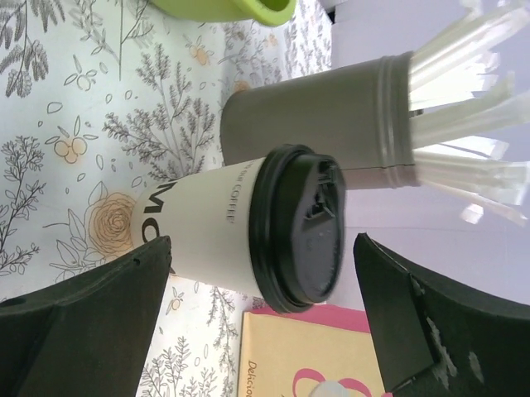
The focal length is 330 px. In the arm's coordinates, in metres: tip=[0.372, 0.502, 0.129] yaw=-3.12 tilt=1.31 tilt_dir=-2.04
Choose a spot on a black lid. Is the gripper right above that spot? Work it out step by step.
Black lid: at (296, 206)
Spot straight below the gripper: (262, 243)
Gap right in the picture ≈ -0.003 m
Gap up in the picture ≈ 0.016 m
Picture right, in the arm's axes = (cos(yaw), sin(yaw)) = (cos(-3.12), sin(-3.12)) = (-1.000, -0.022)
Picture up, in the arm's axes = (-sin(yaw), cos(yaw)) = (0.022, -1.000)
Move = gap right × picture right + gap up × picture up = -0.003 × (-1.000, -0.022) + 0.016 × (0.022, -1.000) = (0.003, -0.016) m
Target = tip + move = (0.372, 0.502) + (0.003, -0.016) = (0.375, 0.486) m
Distance to move = √(0.003² + (-0.016)²) = 0.016 m
Lined up (within 0.02 m)? 0.016 < 0.02, so yes
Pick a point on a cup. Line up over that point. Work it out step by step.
Cup: at (254, 227)
Spot straight below the gripper: (262, 243)
Gap right in the picture ≈ -0.010 m
Gap up in the picture ≈ 0.007 m
Picture right, in the arm's axes = (cos(yaw), sin(yaw)) = (cos(-3.12), sin(-3.12)) = (-1.000, -0.022)
Picture up, in the arm's axes = (-sin(yaw), cos(yaw)) = (0.022, -1.000)
Move = gap right × picture right + gap up × picture up = -0.010 × (-1.000, -0.022) + 0.007 × (0.022, -1.000) = (0.010, -0.007) m
Target = tip + move = (0.372, 0.502) + (0.010, -0.007) = (0.382, 0.495) m
Distance to move = √(0.010² + (-0.007)²) = 0.012 m
Lined up before moving (within 0.02 m)? 0.012 < 0.02, so yes
